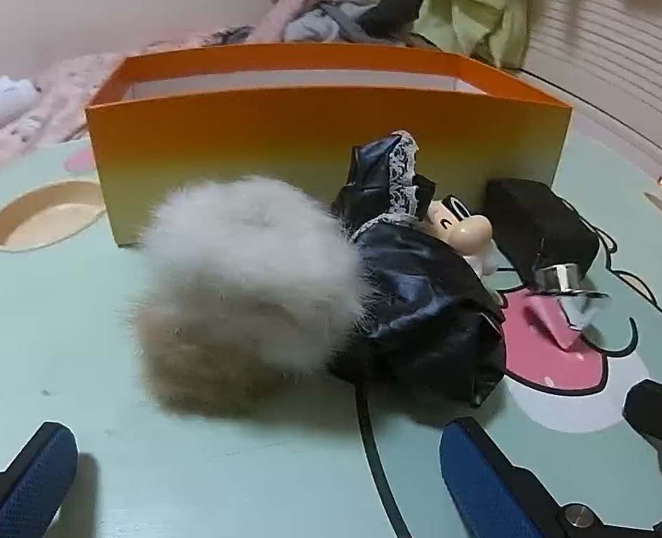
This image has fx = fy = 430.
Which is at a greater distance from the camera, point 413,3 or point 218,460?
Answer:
point 413,3
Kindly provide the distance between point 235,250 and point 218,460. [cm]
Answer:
5.8 cm
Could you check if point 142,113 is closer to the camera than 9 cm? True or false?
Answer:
false
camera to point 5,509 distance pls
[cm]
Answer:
5.5 cm
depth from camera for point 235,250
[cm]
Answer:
9.4 cm
